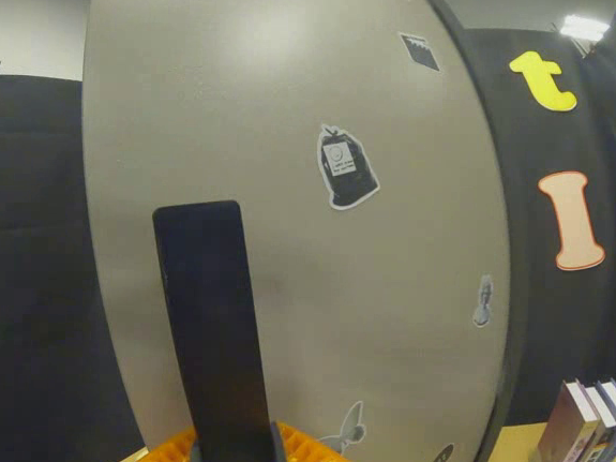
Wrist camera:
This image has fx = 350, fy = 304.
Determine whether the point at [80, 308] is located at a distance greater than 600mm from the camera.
yes
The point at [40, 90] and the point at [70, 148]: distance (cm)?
33.0
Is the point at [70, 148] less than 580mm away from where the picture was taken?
no
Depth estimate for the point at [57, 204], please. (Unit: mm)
953
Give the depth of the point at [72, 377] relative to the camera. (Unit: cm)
84.8
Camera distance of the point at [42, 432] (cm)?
68.2
